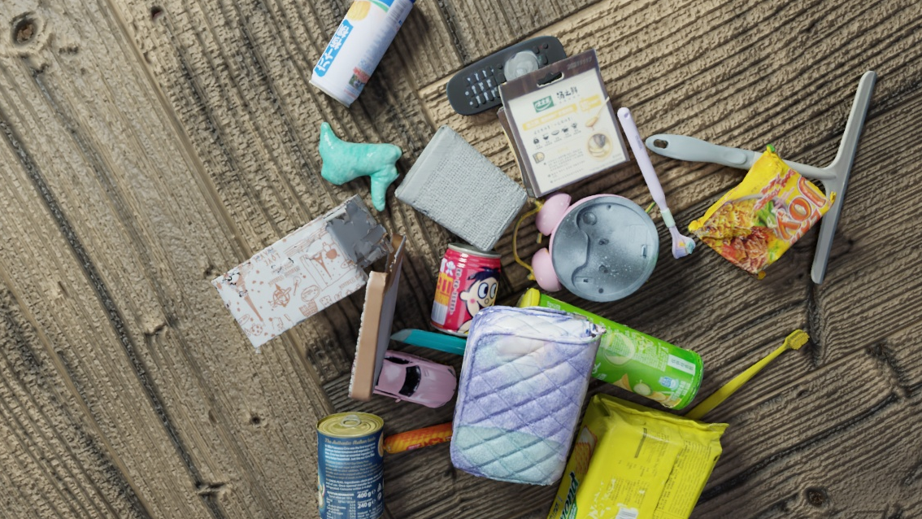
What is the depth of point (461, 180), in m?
0.753
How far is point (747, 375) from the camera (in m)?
0.883
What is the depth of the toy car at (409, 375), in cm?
85.4
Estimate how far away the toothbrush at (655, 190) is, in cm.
82.3
